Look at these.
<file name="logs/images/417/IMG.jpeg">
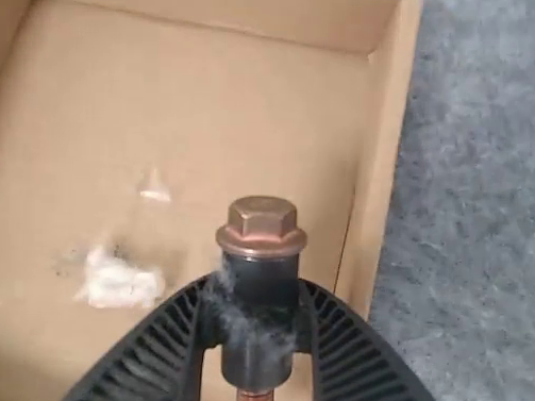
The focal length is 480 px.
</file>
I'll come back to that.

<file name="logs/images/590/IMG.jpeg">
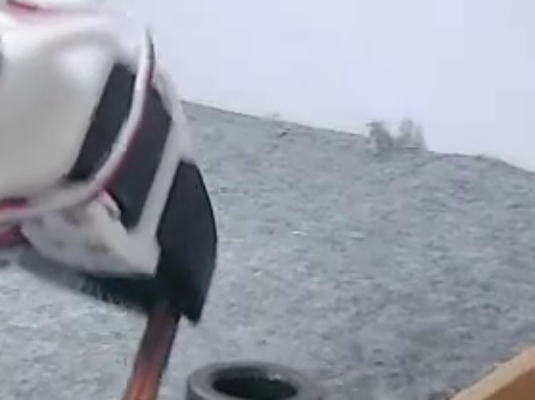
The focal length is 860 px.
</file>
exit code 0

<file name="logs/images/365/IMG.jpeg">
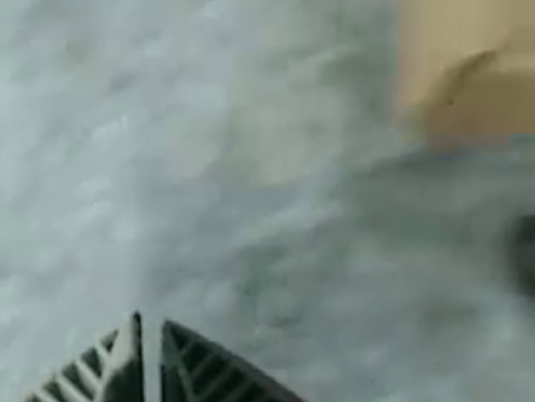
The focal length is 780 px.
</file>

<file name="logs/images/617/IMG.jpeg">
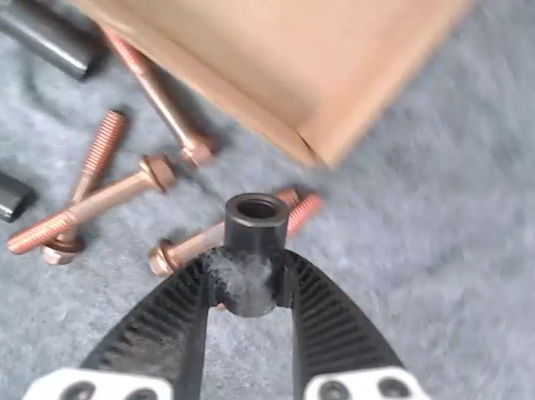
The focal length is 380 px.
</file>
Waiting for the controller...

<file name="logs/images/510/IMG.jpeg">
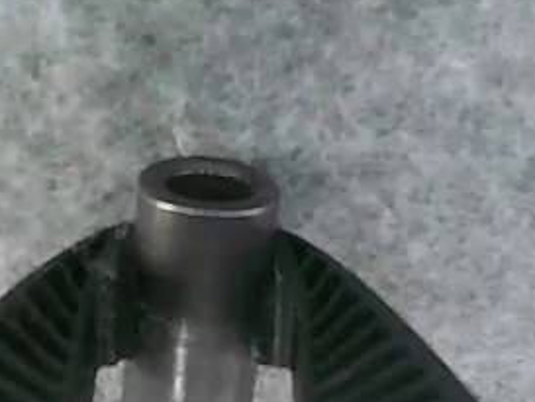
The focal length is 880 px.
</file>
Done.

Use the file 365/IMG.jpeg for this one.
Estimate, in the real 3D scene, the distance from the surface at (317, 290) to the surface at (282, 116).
Roughly 3.7cm.
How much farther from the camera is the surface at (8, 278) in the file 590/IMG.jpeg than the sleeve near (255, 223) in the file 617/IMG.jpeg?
26.4cm.
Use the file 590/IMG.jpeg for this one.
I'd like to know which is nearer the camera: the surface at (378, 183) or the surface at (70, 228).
The surface at (70, 228).
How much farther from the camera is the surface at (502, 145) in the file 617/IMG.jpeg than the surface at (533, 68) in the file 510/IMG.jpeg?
5.5cm.
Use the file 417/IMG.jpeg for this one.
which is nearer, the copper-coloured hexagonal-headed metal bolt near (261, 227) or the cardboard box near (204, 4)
The copper-coloured hexagonal-headed metal bolt.
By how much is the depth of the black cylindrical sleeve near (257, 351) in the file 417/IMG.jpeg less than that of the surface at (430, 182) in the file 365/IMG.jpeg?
5.5cm.
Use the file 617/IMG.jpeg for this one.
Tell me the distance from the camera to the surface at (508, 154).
Roughly 16.9cm.
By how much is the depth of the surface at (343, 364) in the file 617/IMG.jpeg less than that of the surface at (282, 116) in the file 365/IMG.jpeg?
8.4cm.
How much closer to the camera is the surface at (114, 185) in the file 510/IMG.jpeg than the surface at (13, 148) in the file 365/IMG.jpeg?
4.6cm.
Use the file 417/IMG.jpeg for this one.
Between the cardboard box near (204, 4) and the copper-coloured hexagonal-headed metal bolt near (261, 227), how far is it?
Roughly 10.0cm.
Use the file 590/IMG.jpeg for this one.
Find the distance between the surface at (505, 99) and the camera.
Roughly 46.1cm.
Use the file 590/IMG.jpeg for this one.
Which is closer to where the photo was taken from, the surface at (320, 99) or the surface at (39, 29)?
The surface at (39, 29).
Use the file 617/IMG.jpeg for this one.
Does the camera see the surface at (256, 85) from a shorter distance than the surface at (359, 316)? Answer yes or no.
No.
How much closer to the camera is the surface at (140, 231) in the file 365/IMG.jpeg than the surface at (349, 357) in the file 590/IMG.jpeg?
13.5cm.
